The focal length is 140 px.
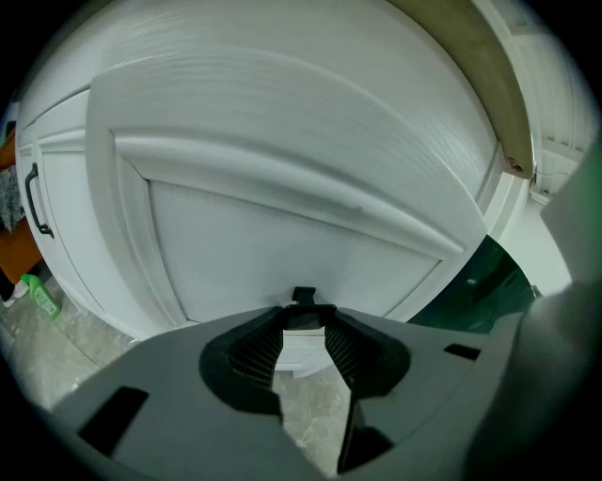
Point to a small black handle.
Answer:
(303, 298)

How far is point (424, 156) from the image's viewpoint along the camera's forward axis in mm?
50

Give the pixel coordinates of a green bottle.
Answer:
(38, 296)
